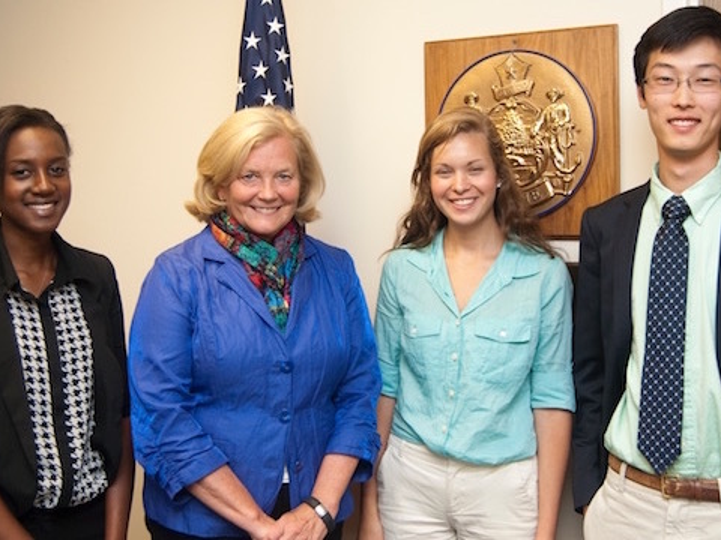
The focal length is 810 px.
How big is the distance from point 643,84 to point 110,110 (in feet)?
6.38

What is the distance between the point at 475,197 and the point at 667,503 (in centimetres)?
82

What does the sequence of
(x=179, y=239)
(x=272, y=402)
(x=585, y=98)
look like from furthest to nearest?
(x=179, y=239) → (x=585, y=98) → (x=272, y=402)

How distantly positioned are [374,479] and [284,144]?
2.95ft

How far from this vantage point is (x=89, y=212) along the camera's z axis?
3.06m

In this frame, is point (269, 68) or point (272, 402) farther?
point (269, 68)

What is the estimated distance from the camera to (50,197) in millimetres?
1698

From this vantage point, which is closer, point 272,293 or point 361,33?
point 272,293

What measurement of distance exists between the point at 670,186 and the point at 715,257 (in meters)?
0.20

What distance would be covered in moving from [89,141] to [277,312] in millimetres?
1608

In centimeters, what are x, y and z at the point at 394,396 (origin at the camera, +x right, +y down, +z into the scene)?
(9, 33, 211)

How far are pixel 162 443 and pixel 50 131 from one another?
28.1 inches

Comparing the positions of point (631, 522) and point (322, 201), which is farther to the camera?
point (322, 201)

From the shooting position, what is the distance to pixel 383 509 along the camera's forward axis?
2.08 m

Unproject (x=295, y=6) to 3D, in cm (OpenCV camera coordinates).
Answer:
(-22, -89, 271)

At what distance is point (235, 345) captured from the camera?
5.62ft

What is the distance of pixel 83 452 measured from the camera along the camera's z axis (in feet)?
5.62

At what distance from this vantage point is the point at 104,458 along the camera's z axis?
1775 millimetres

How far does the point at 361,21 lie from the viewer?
2631 mm

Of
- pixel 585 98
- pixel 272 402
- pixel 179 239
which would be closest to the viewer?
pixel 272 402

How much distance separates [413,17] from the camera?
8.41 feet

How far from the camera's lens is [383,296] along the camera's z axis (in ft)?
7.09

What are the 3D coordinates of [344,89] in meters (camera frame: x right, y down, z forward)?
(-0.05, -0.60, 2.67)
